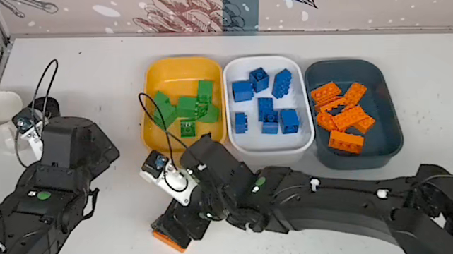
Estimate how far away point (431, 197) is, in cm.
55.5
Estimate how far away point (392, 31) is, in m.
1.277
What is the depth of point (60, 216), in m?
0.597
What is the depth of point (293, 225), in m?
0.647
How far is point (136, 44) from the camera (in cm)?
123.9
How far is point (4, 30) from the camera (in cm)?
125.7
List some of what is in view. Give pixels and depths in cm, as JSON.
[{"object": "blue lego", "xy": [290, 120], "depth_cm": 105.2}, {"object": "blue lego", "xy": [242, 90], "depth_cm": 112.8}]
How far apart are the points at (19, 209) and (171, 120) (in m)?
0.490
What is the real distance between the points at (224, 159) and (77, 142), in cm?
19.7
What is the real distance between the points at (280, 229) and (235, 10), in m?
0.679
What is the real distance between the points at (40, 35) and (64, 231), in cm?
77.0
